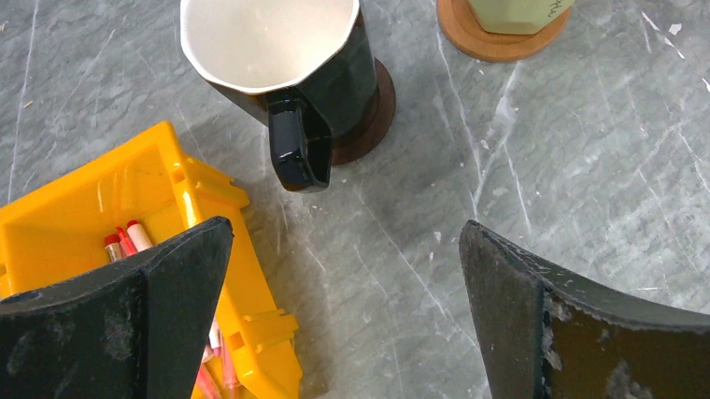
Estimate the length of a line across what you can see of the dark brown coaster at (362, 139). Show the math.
Physical size ≈ 6.8 cm
Edges: (347, 162), (390, 76)
Apparent size = √((390 - 347)² + (162 - 76)²) = 96 px
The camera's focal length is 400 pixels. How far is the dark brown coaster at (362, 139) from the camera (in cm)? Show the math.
Depth = focal length · physical size / apparent size = 400 · 6.8 / 96 = 28.3 cm
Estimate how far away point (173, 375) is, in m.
0.104
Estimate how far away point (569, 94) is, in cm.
26.2
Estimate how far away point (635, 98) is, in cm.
25.4
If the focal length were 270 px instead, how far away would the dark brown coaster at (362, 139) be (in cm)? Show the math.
Depth = focal length · physical size / apparent size = 270 · 6.8 / 96 = 19.1 cm
